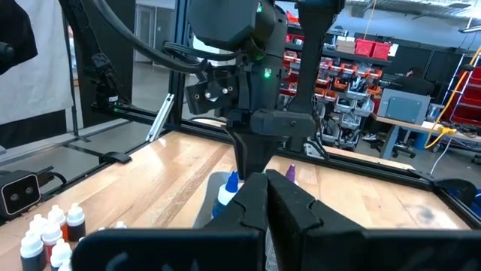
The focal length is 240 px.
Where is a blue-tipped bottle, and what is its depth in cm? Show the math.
Position in the image: (228, 190)
Endpoints: (213, 209), (238, 178)
Size in the image = √((238 − 213)² + (209 − 178)²) = 40 px
Physical size ≈ 4.9 cm
Distance from the camera = focal length × physical size / size in the image = 240 × 4.9 / 40 = 29.4 cm
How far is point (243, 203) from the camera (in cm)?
7.2
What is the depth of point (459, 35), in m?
3.56
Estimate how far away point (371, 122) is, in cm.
234.0
